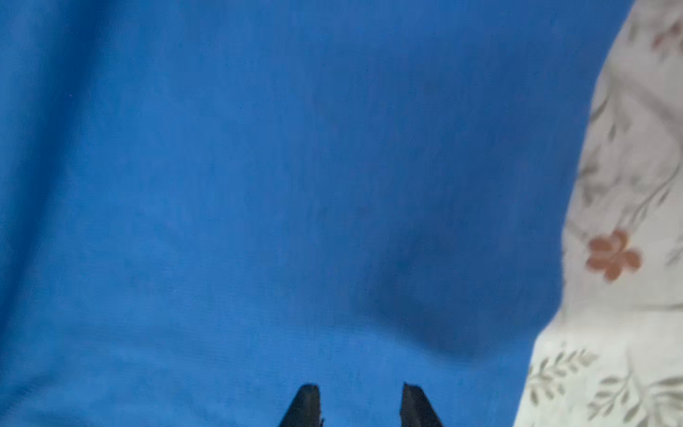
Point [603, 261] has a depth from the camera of eleven centimetres.
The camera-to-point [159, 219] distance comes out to twelve centimetres.
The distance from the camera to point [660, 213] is ten centimetres.
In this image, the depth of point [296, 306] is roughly thirteen centimetres.
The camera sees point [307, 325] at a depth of thirteen centimetres.
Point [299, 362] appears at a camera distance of thirteen centimetres.
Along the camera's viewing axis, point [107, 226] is thirteen centimetres out.
